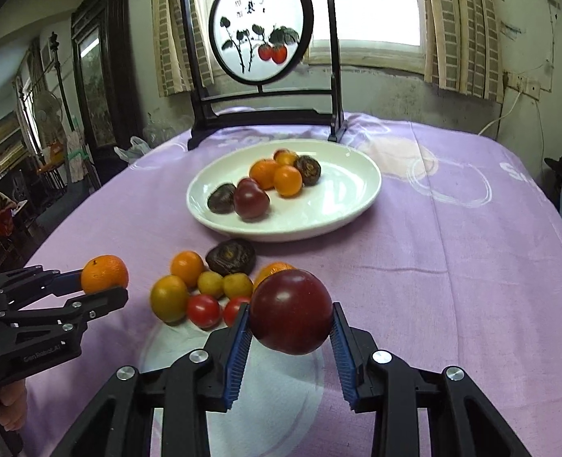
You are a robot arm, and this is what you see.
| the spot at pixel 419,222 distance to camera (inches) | 10.4 |
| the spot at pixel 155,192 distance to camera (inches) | 15.7 |
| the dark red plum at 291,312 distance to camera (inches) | 3.7 |
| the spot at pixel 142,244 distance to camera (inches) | 11.6 |
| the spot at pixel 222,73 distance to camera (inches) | 42.9 |
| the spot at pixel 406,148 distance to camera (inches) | 16.2 |
